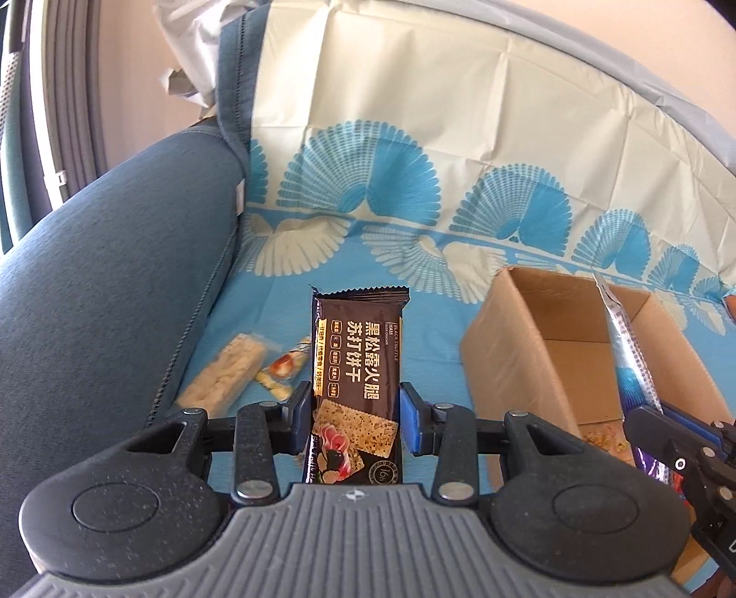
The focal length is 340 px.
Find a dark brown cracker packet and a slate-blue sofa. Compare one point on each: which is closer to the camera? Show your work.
Dark brown cracker packet: at (356, 368), depth ~ 14.7 cm
Slate-blue sofa: at (106, 275), depth ~ 21.1 cm
Compare the depths: 14.7 < 21.1
Closer to the camera: dark brown cracker packet
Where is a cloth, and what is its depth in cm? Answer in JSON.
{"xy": [437, 137], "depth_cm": 50.4}
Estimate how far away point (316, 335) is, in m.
0.152
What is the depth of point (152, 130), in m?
0.619
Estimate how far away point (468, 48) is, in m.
0.425
